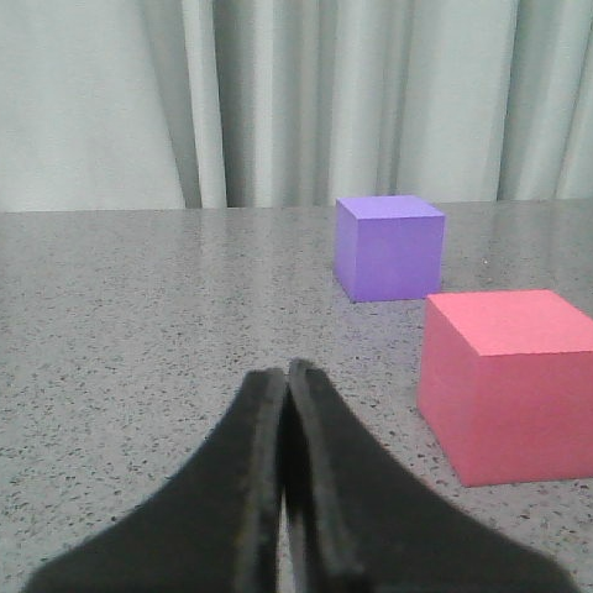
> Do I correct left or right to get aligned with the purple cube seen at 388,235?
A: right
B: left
A
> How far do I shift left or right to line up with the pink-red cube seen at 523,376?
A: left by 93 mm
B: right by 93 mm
B
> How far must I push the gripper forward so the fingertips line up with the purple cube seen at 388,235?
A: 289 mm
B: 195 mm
A
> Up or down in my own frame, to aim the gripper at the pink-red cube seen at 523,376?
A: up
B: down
B
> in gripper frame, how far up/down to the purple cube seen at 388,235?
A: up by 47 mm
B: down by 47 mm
B
